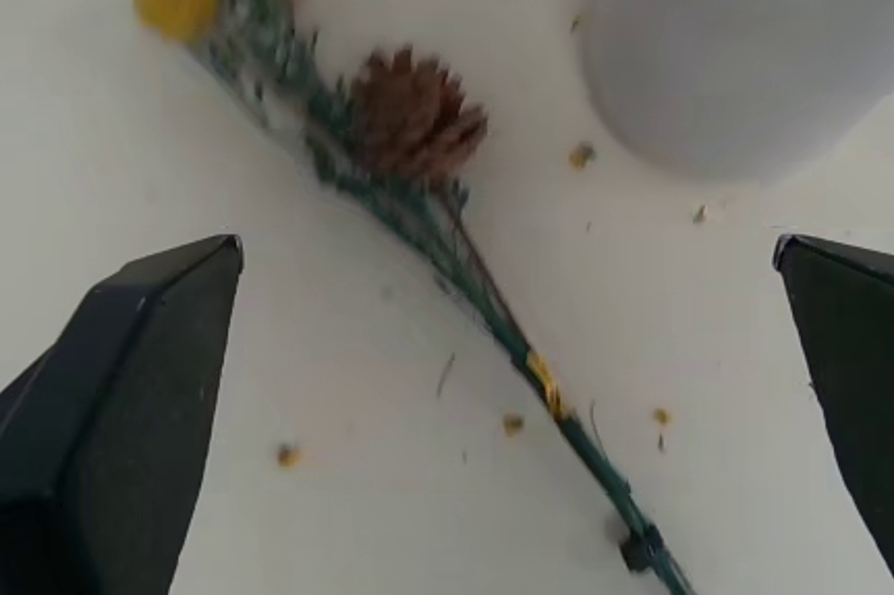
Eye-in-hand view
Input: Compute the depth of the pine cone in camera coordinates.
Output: 22.8 cm
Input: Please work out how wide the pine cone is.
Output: 4.1 cm
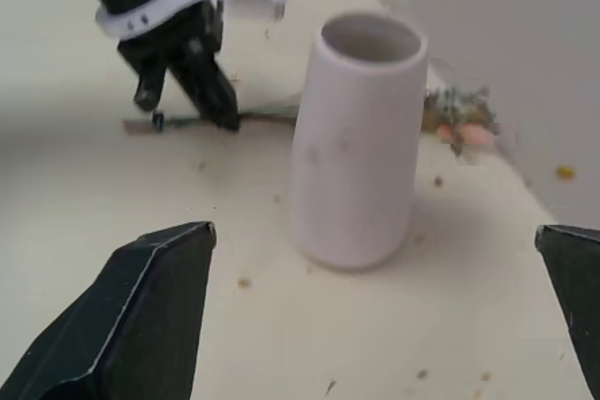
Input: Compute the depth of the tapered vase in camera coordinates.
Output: 26.6 cm
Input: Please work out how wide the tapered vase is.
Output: 6.6 cm
